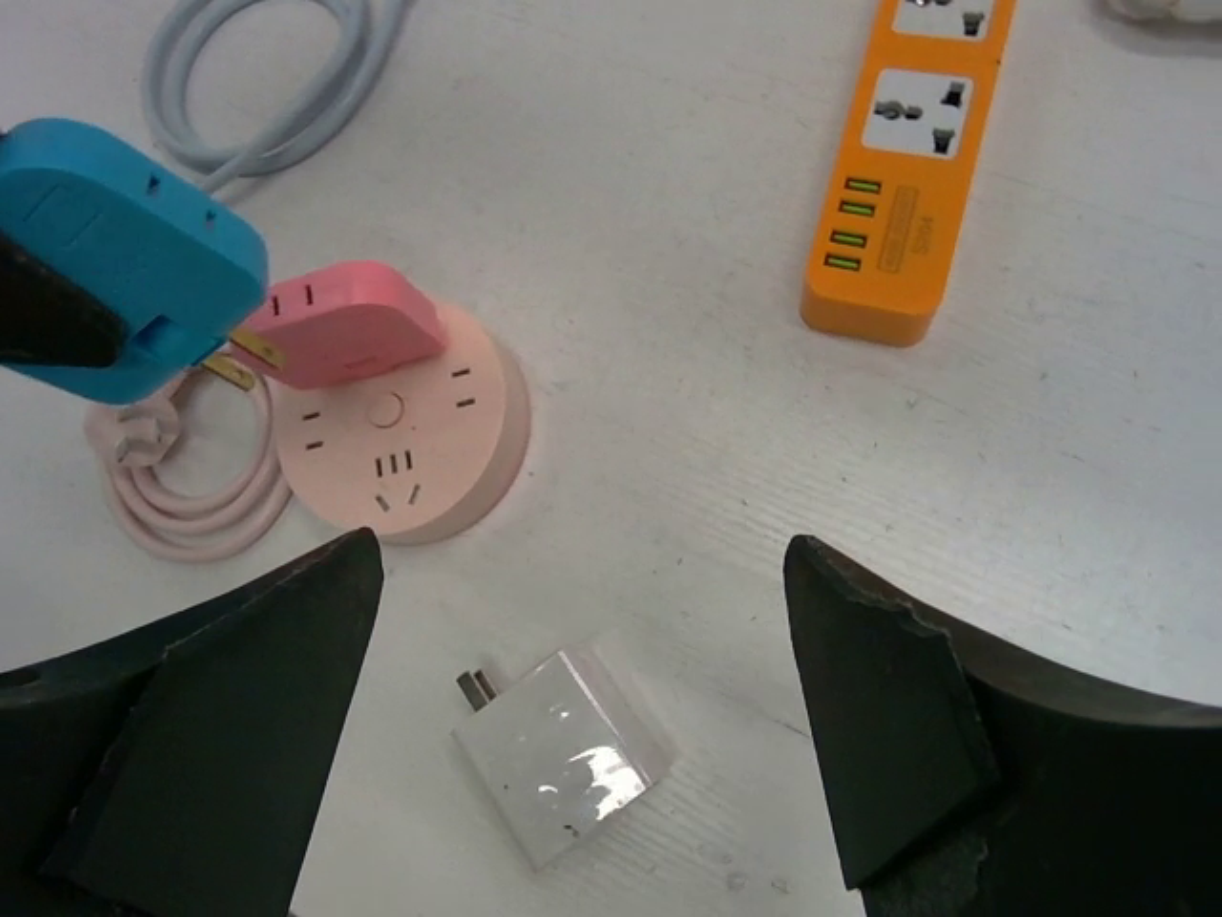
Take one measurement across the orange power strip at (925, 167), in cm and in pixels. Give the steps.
Physical span: about 4.7 cm
Opposite edges: (843, 147), (971, 179)
Span in the image = sqrt((971 - 843)^2 + (179 - 147)^2) = 132 px
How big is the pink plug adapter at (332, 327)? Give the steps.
Physical span: about 6.7 cm
Opposite edges: (238, 359), (427, 296)
Span in the image = sqrt((427 - 238)^2 + (359 - 296)^2) = 199 px
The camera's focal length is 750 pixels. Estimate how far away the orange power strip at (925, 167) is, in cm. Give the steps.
Depth = focal length * physical span / span in the image = 750 * 4.7 / 132 = 26.7 cm
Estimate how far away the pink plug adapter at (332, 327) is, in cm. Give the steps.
Depth = focal length * physical span / span in the image = 750 * 6.7 / 199 = 25.3 cm
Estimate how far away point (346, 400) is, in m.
0.300
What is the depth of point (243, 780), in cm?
9.6
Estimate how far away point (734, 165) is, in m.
0.318
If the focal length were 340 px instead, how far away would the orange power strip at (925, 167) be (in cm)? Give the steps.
Depth = focal length * physical span / span in the image = 340 * 4.7 / 132 = 12.1 cm
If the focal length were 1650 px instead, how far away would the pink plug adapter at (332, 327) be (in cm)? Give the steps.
Depth = focal length * physical span / span in the image = 1650 * 6.7 / 199 = 55.6 cm
